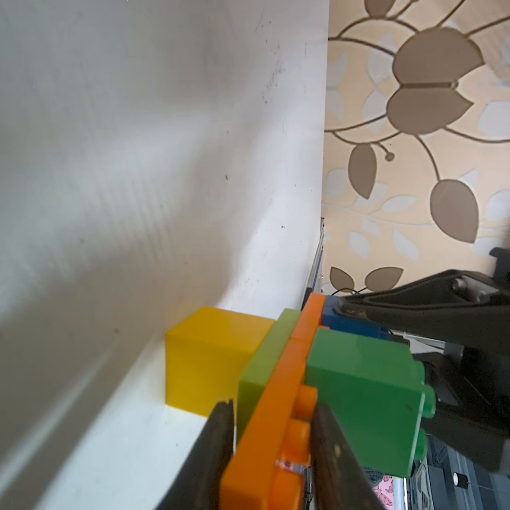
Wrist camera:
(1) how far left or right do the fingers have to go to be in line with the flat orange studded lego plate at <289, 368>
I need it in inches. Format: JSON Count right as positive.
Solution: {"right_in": 0.2}
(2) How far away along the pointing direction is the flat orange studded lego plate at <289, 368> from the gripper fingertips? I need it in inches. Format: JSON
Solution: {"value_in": 0.2}
